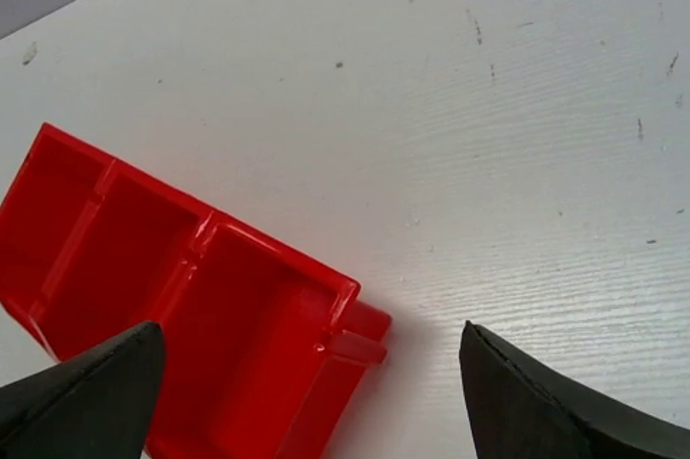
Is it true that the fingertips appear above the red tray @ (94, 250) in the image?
no

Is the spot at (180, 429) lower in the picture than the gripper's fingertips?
yes

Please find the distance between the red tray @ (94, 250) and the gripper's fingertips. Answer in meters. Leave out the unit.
0.347

